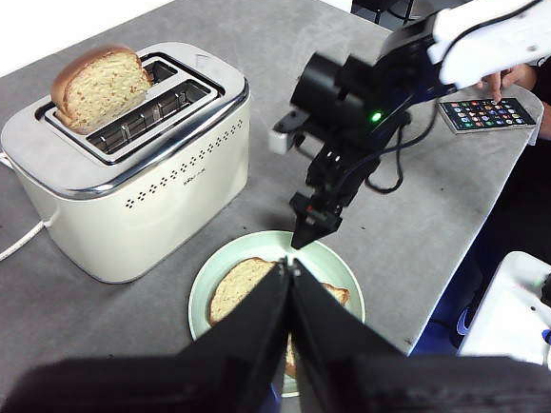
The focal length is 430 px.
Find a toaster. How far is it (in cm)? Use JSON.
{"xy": [120, 193], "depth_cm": 39.9}
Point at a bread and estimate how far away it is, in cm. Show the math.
Position in the image: (105, 82)
Endpoints: (55, 113), (140, 61)
Span in pixels = sqrt((140 - 55)^2 + (113 - 61)^2) = 100 px
Actual span ≈ 10.3 cm
Depth = focal length * actual span / span in pixels = 430 * 10.3 / 100 = 44.3 cm
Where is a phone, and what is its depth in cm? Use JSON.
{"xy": [464, 117], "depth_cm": 77.9}
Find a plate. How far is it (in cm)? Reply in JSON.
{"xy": [269, 245], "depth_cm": 56.2}
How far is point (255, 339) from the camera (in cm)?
8.4
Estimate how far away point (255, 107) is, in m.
0.76
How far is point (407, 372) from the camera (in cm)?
5.4
